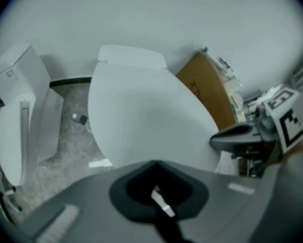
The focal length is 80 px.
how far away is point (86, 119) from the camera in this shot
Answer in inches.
Estimated at 15.9 in.

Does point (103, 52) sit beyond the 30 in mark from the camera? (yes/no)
no

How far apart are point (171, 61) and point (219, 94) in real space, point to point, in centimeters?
That's roughly 52.4 cm.

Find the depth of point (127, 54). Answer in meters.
Somewhere near 0.365 m.

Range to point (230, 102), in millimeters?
Approximately 398 mm.

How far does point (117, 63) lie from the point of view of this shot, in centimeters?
33.2 cm from the camera.

